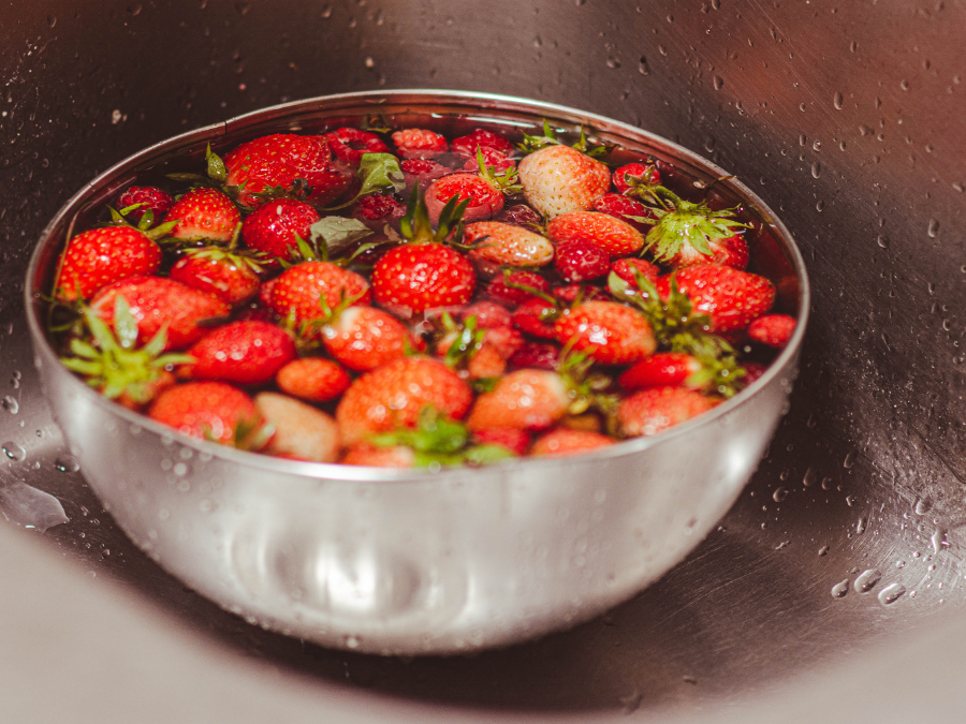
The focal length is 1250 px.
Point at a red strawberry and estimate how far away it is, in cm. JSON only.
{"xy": [161, 308], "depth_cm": 35.0}
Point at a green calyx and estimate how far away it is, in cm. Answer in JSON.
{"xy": [441, 442], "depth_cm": 31.2}
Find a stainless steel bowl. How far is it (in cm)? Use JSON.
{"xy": [419, 522], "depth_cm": 29.5}
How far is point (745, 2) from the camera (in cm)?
43.9
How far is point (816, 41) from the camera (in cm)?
42.1
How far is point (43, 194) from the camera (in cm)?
48.2
